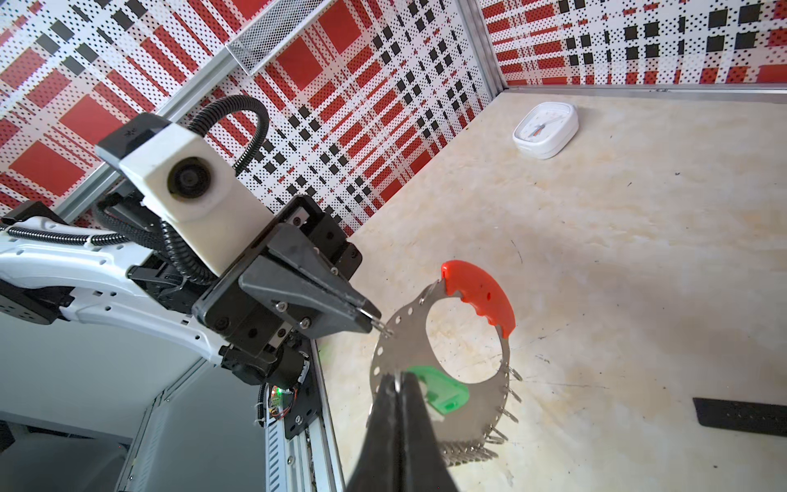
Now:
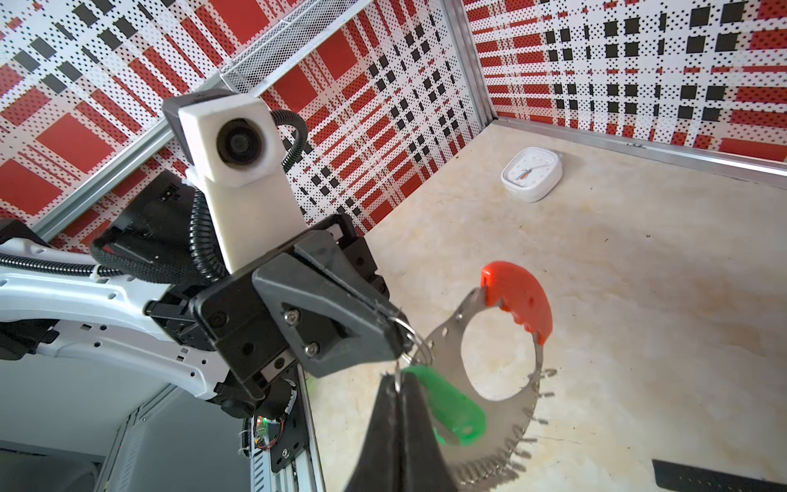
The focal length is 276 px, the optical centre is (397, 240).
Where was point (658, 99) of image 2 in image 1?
[683, 33]
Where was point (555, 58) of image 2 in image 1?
[565, 8]
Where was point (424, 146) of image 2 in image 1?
[433, 121]
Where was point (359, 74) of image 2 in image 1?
[363, 46]
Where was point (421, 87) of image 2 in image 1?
[427, 59]
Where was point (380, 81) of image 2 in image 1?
[385, 54]
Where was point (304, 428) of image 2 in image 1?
[317, 395]
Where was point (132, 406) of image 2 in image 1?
[158, 390]
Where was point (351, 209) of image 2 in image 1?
[360, 189]
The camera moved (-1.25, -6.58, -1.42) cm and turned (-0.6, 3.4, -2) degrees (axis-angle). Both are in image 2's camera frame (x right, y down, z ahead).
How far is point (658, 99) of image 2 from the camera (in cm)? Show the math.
Match in image 1: (683, 33)
Lens distortion: small, but non-square pixels can throw off triangulation
Depth by eye ≈ 45.9 cm
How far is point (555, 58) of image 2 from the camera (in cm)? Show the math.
Match in image 1: (565, 8)
Lens distortion: small, but non-square pixels can throw off triangulation
Depth by eye ≈ 55.4 cm
